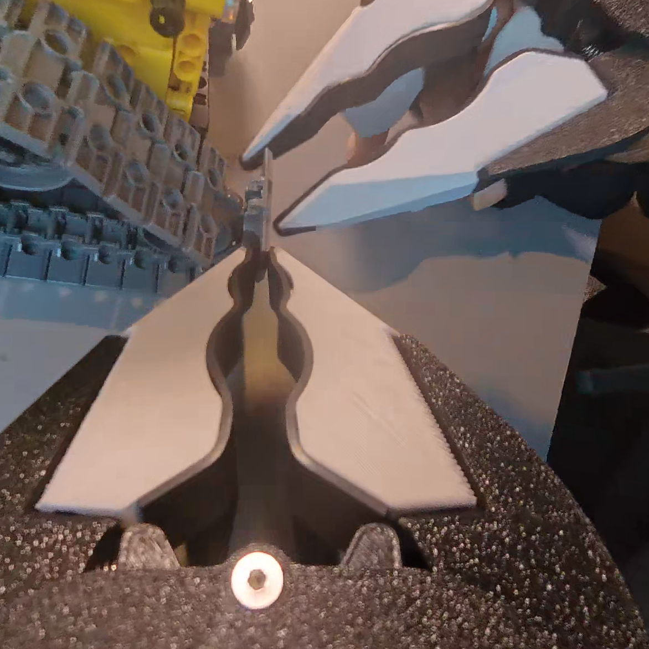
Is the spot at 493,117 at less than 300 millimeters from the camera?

yes

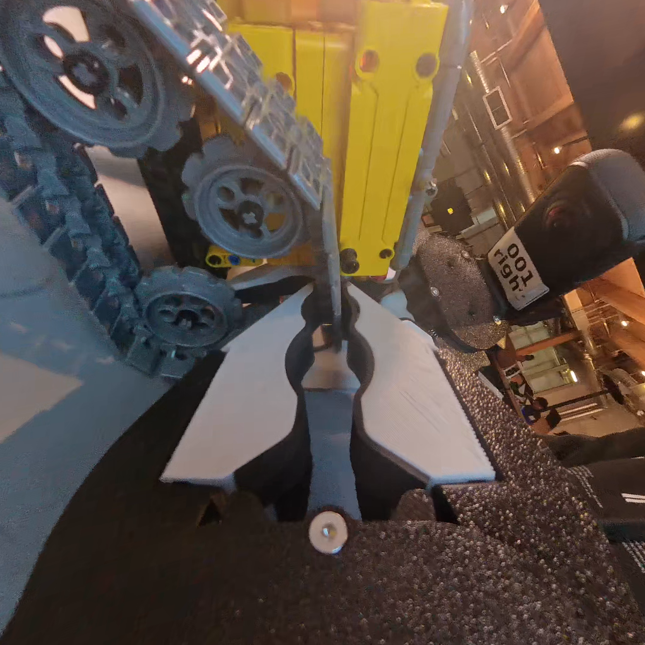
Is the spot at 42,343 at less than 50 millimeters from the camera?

no

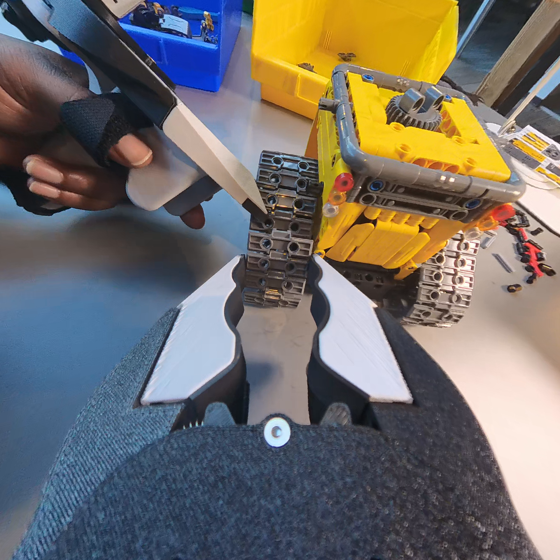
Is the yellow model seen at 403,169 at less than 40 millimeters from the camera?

no

